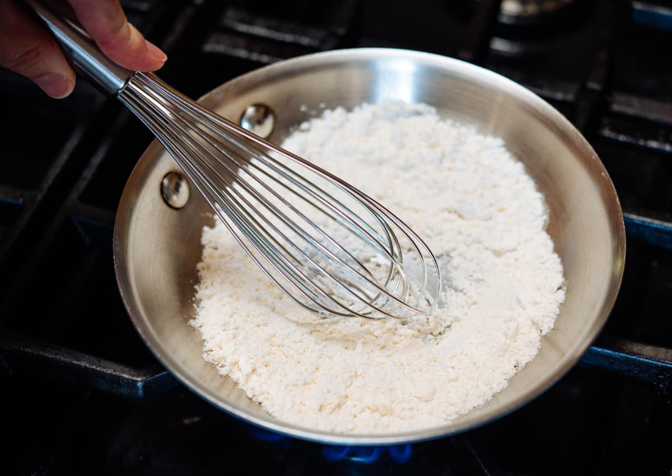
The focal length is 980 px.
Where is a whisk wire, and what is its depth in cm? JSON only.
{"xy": [270, 234], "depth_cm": 39.4}
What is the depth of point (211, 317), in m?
0.382
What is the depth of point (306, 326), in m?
0.380
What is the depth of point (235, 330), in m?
0.377
